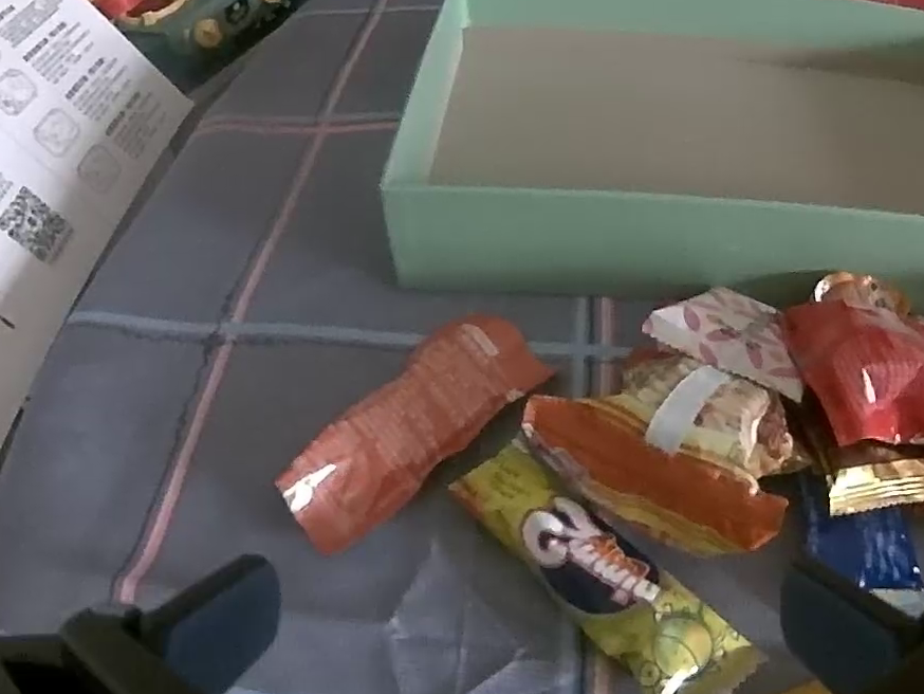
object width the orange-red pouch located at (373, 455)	4 cm
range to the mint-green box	43 cm
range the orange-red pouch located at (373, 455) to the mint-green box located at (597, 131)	24 cm
